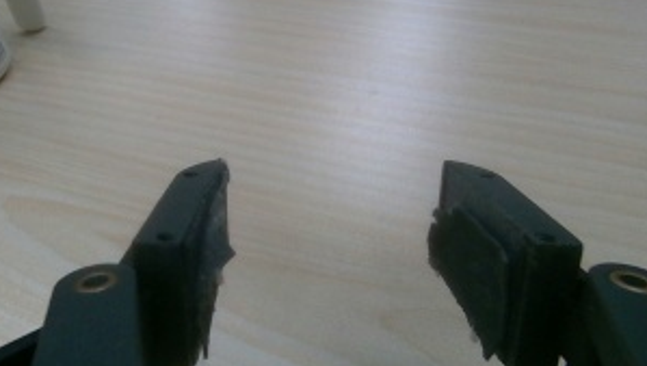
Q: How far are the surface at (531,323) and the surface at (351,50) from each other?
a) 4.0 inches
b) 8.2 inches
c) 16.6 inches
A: b
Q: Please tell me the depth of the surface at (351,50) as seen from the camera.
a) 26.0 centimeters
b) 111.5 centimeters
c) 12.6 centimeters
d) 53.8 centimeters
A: a
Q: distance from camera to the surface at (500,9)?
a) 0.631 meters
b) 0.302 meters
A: b
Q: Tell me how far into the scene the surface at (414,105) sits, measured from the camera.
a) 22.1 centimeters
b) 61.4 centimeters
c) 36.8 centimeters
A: a
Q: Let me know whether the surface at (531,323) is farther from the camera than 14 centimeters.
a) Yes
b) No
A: b
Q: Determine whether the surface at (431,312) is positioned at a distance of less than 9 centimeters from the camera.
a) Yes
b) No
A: b
